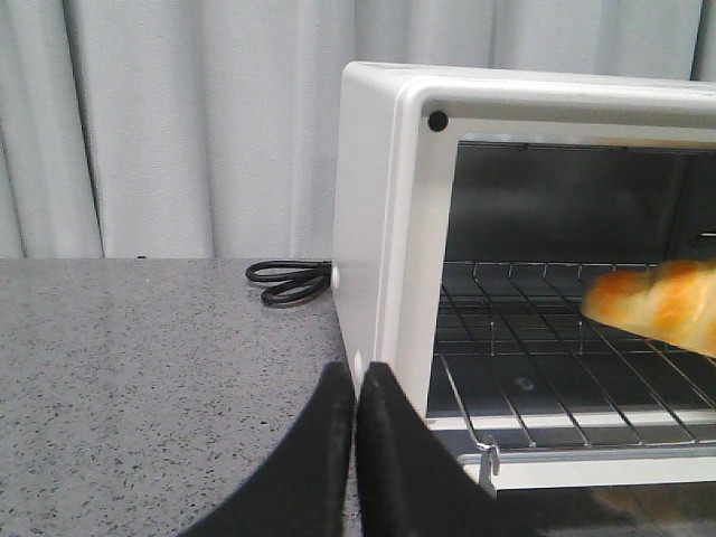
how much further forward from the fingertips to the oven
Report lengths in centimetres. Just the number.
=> 36.6
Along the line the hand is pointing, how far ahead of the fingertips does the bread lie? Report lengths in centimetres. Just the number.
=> 16.1
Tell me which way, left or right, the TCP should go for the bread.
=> right
